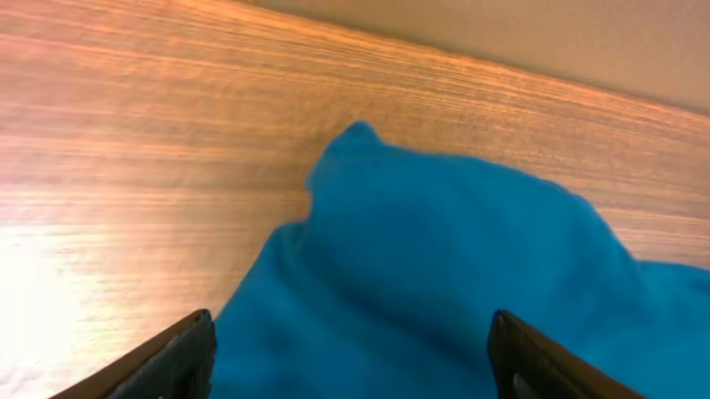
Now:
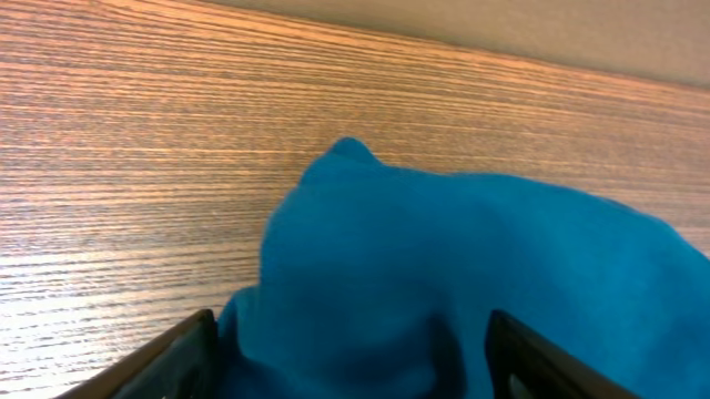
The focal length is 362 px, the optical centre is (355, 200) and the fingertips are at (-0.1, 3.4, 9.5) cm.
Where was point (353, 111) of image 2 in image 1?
[364, 101]
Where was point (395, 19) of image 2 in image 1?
[401, 28]
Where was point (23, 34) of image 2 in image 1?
[121, 27]
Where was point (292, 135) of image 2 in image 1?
[318, 117]
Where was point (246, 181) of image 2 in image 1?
[283, 149]
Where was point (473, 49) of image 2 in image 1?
[462, 55]
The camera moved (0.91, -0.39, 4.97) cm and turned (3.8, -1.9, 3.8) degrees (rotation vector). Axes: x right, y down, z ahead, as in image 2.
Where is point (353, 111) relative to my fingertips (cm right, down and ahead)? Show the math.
In image 1: (364, 101)
Lens distortion: small
With the camera's turn undone = (364, 101) rotated by (-3.8, 1.9, -3.8) degrees = (370, 126)
Parallax in x = 370 - 353 = 17 px
Pixels from centre = 370 - 355 = 15 px
Depth = (focal length * move right - pixels from centre * move ahead) / parallax = (362 * 0.91 - 15 * 4.97) / 17 = (329.42 - 74.55) / 17 = 254.87 / 17 = 15.0 cm
Right of the camera = (x - centre x) * depth / focal length = (353 - 355) * 15.0 / 362 = -0.1 cm
Down from the camera = (y - centre y) * depth / focal length = (111 - 200) * 15.0 / 362 = -3.7 cm
Offset = (right, down, depth) - fingertips = (-0.1, -3.7, 15.0) - (-0.1, 3.4, 9.5) = (0.0, -7.1, 5.5) cm
Between the fingers? no
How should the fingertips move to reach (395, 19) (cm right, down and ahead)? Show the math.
In image 1: (401, 28)
Lens distortion: small
With the camera's turn undone = (401, 28) rotated by (-3.8, 1.9, -3.8) degrees = (401, 53)
Parallax in y = 53 - 19 = 34 px
Pixels from centre = 53 - 200 = -147 px
Depth = (focal length * move down - pixels from centre * move ahead) / parallax = (362 * (-0.39) - (-147) * 4.97) / 34 = (-141.18 - (-730.59)) / 34 = 589.41 / 34 = 17.3 cm
Right of the camera = (x - centre x) * depth / focal length = (395 - 355) * 17.3 / 362 = 1.9 cm
Down from the camera = (y - centre y) * depth / focal length = (19 - 200) * 17.3 / 362 = -8.7 cm
Offset = (right, down, depth) - fingertips = (1.9, -8.7, 17.3) - (-0.1, 3.4, 9.5) = (2.0, -12.1, 7.8) cm
Between the fingers? no
